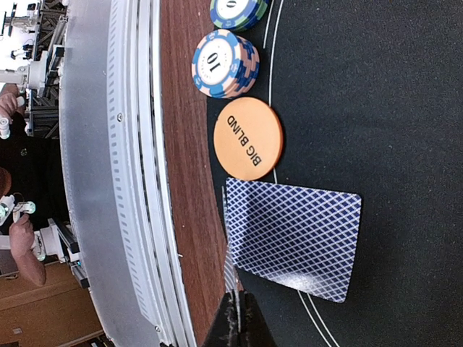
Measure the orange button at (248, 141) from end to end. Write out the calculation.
Actual size ~ 4.8 cm
Opposite edges: (248, 97), (248, 180)
Size in pixels = 180 - 97 = 83 px
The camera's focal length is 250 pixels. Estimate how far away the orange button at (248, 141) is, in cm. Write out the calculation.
Distance = focal length * actual size / size in pixels = 250 * 4.8 / 83 = 14.5 cm
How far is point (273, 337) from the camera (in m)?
0.149
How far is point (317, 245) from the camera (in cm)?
12.1
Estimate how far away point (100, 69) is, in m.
0.298
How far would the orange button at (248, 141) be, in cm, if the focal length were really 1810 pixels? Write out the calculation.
Distance = focal length * actual size / size in pixels = 1810 * 4.8 / 83 = 104.7 cm
